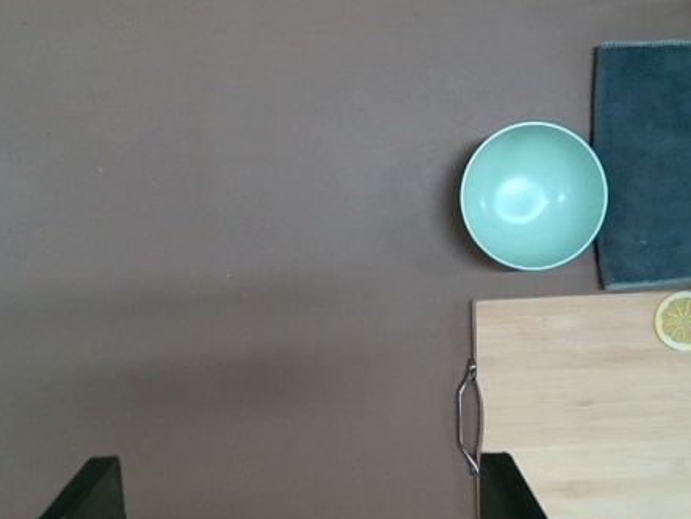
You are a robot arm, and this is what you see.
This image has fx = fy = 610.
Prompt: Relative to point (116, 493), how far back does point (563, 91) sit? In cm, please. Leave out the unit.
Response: 44.2

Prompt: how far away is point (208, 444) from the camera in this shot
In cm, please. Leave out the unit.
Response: 60.8

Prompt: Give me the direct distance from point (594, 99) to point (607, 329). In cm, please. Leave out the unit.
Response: 22.5

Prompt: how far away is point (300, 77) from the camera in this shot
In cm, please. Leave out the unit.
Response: 58.3

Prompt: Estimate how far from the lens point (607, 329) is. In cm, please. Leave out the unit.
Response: 59.4

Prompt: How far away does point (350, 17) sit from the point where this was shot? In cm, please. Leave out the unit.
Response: 57.9

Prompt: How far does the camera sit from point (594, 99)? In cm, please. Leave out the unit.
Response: 58.5

